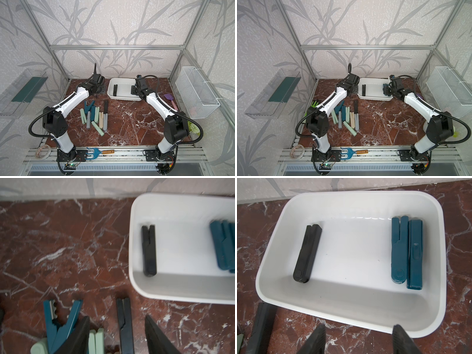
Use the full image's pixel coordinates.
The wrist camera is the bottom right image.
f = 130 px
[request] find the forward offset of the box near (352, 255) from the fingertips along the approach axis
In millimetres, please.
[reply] 225 millimetres
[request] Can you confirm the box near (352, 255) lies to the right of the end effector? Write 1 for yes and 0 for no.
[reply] 0
